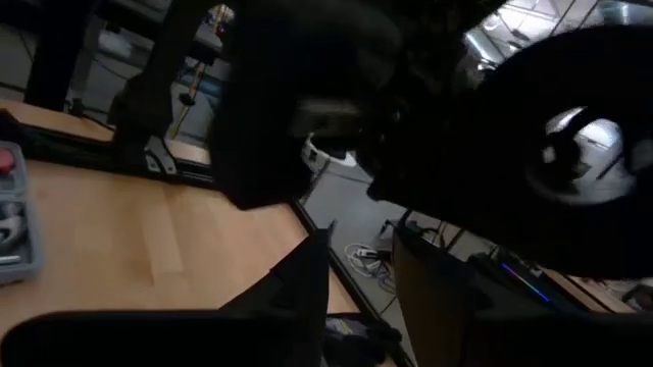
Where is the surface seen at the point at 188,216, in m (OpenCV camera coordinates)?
(-0.249, 0.056, 0.581)

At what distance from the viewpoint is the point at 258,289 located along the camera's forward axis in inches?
2.58

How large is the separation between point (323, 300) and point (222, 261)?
1.589 ft

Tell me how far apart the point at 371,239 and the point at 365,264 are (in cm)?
51.2

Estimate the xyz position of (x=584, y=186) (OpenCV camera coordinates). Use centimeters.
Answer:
(8.4, 0.0, 10.9)

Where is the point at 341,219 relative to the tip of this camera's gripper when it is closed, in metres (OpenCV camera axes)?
(0.093, 0.296, 2.869)

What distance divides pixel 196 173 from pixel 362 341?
45.9cm

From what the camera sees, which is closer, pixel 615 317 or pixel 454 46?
pixel 615 317

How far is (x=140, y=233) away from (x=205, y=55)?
0.659 m

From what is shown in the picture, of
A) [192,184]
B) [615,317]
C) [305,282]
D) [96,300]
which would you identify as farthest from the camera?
[192,184]

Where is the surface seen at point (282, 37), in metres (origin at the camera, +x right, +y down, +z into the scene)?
(-0.010, -0.032, 0.072)

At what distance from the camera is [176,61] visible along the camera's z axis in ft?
1.648

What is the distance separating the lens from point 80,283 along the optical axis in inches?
14.84

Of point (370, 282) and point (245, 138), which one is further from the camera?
point (370, 282)

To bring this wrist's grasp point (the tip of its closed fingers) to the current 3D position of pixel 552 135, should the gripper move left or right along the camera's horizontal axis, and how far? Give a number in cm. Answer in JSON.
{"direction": "right", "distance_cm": 6.7}

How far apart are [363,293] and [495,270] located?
1753 mm

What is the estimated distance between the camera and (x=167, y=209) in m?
0.567

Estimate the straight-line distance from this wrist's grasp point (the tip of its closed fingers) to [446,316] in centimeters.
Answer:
4.5

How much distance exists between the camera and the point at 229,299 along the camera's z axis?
1.561 ft

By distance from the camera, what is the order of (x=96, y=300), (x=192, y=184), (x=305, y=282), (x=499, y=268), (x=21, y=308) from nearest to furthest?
(x=305, y=282) < (x=21, y=308) < (x=96, y=300) < (x=192, y=184) < (x=499, y=268)

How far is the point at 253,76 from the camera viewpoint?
0.253 ft

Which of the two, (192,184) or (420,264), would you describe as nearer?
(420,264)

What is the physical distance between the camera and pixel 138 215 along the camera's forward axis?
0.519 meters

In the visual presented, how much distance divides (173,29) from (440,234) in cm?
276.1

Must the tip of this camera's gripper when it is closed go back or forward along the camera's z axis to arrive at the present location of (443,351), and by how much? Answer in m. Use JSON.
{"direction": "back", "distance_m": 0.040}

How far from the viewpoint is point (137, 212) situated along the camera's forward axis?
0.524 metres

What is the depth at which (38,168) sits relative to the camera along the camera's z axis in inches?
19.25
